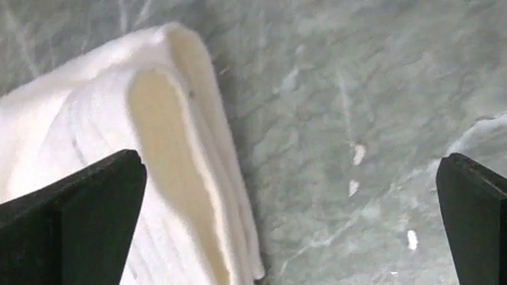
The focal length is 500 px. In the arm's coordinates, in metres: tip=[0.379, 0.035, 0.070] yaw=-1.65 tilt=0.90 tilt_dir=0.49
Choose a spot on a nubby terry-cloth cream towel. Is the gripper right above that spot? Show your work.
Nubby terry-cloth cream towel: pixel (132, 97)
Going straight down, the gripper lands at: (383, 128)
Error right in the image ≈ -0.096 m
Error up in the image ≈ 0.009 m
Image right, in the arm's axes = (cos(yaw), sin(yaw)) = (cos(-1.65), sin(-1.65)) = (-0.079, -0.997)
Image up, in the arm's axes = (-sin(yaw), cos(yaw)) = (0.997, -0.079)
Move = error right × image right + error up × image up = -0.096 × (-0.079, -0.997) + 0.009 × (0.997, -0.079) = (0.017, 0.095) m
Target = tip + move = (0.379, 0.035) + (0.017, 0.095) = (0.396, 0.130) m
Length of the move = √(0.017² + 0.095²) = 0.097 m
Lined up (within 0.02 m)? 0.097 ≥ 0.02, so no
